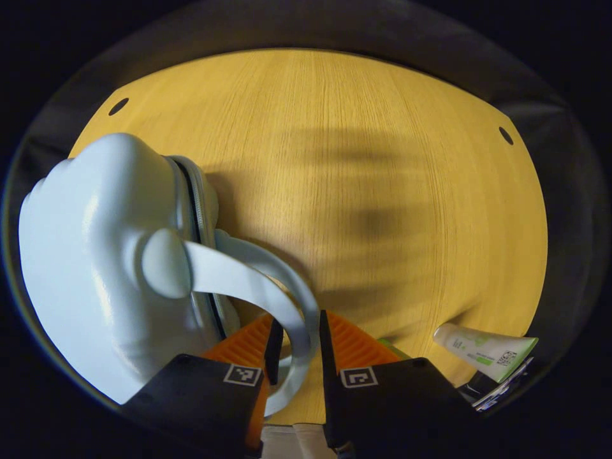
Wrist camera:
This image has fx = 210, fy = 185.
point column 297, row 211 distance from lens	18.1 cm
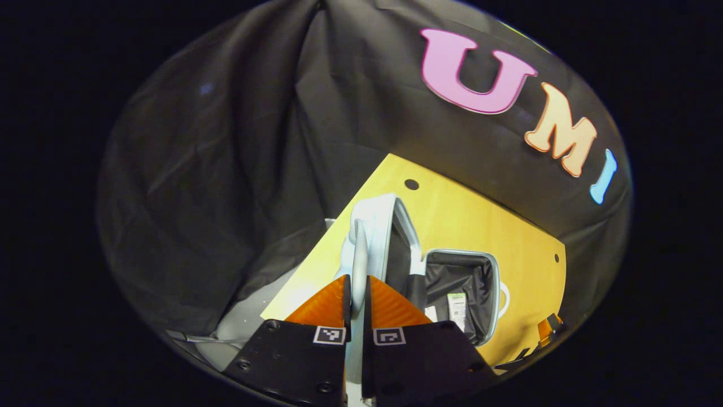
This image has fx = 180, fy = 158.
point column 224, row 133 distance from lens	39.6 cm
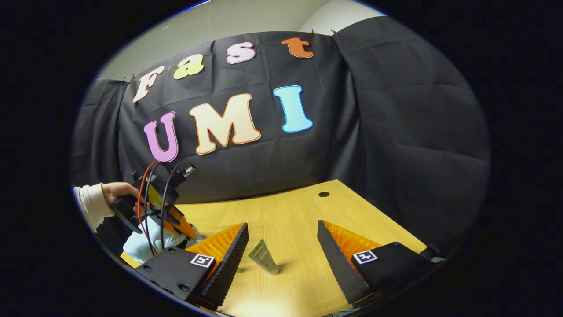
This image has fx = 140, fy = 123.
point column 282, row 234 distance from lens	44.1 cm
